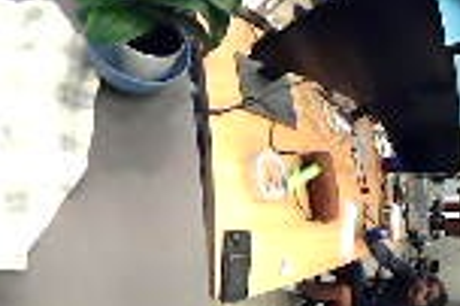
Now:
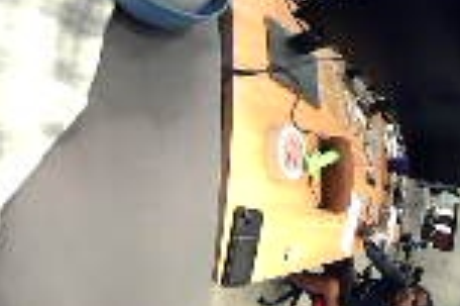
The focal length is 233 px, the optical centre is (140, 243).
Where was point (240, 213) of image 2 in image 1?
[229, 236]
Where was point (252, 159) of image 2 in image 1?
[235, 186]
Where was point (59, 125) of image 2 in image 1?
[67, 184]
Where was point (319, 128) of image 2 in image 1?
[299, 146]
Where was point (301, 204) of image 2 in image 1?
[288, 219]
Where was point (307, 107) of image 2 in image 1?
[284, 129]
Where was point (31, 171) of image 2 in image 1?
[49, 220]
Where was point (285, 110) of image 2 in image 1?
[263, 137]
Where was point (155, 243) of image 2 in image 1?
[153, 270]
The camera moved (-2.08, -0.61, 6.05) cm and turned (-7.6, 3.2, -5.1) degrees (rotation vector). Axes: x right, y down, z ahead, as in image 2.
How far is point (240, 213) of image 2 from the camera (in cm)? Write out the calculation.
In image 1: (229, 236)
Lens distortion: too large to triangulate
Estimated depth ~ 37.2 cm
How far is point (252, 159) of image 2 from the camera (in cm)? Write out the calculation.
In image 1: (235, 186)
Lens distortion: too large to triangulate
Estimated depth ~ 37.5 cm
